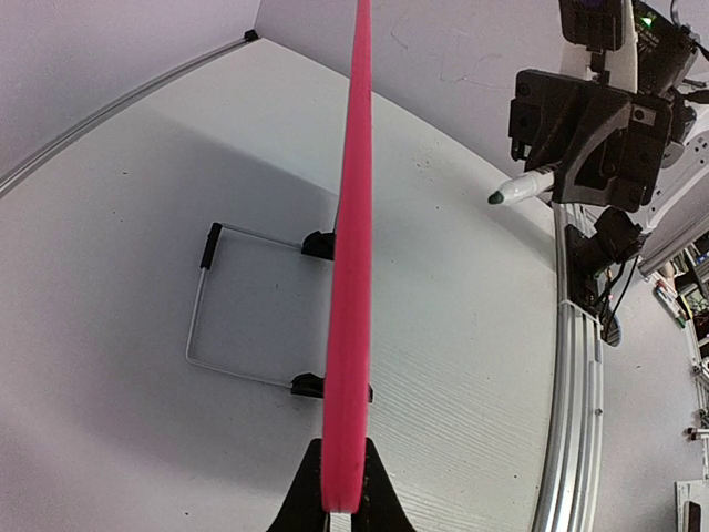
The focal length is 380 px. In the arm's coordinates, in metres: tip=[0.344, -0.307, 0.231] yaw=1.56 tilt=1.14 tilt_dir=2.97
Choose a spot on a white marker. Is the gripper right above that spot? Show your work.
White marker: pixel (533, 182)
Where the gripper would land: (251, 487)
Gap right in the picture ≈ 0.059 m
Gap up in the picture ≈ 0.086 m
Picture right, in the arm's axes = (cos(yaw), sin(yaw)) = (cos(1.56), sin(1.56)) = (0.011, 1.000)
Picture up, in the arm's axes = (-sin(yaw), cos(yaw)) = (-1.000, 0.011)
Move = gap right × picture right + gap up × picture up = 0.059 × (0.011, 1.000) + 0.086 × (-1.000, 0.011) = (-0.085, 0.060) m
Target = tip + move = (0.344, -0.307) + (-0.085, 0.060) = (0.259, -0.247) m
Distance to move = √((-0.085)² + 0.060²) = 0.104 m
Lined up (within 0.02 m)? 0.104 ≥ 0.02, so no
